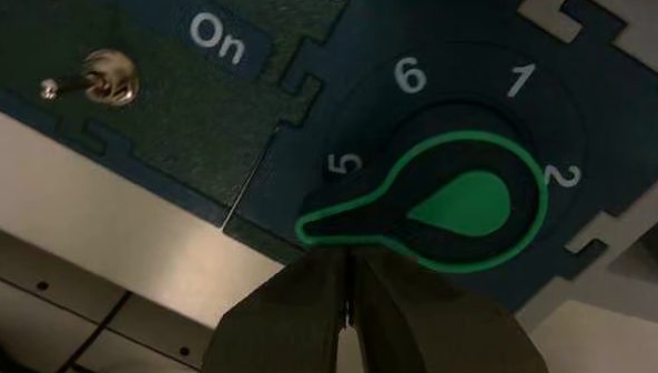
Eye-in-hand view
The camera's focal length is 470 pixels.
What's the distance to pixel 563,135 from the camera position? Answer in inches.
Its depth is about 5.1 in.

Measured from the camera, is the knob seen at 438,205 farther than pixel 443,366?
Yep

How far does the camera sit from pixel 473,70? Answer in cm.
Roughly 12.4 cm from the viewpoint.

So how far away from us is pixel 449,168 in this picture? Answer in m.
0.116 m.

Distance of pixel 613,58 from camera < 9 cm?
Nope

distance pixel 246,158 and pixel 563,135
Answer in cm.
It comes to 9.1 cm.

